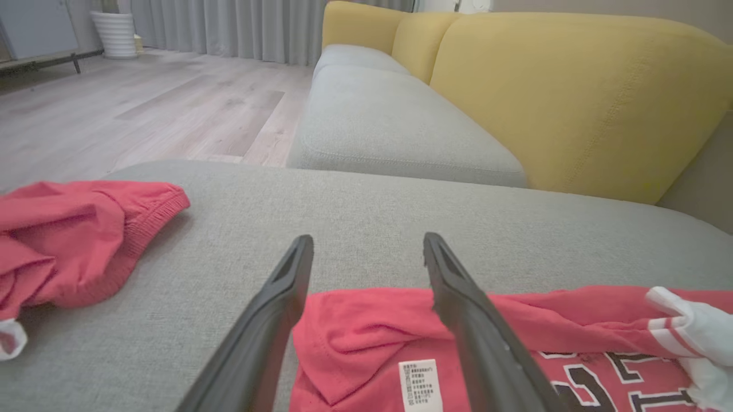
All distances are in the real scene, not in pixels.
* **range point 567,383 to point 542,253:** 151 millimetres.
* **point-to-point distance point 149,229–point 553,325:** 333 millimetres.
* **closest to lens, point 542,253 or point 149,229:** Point 149,229.
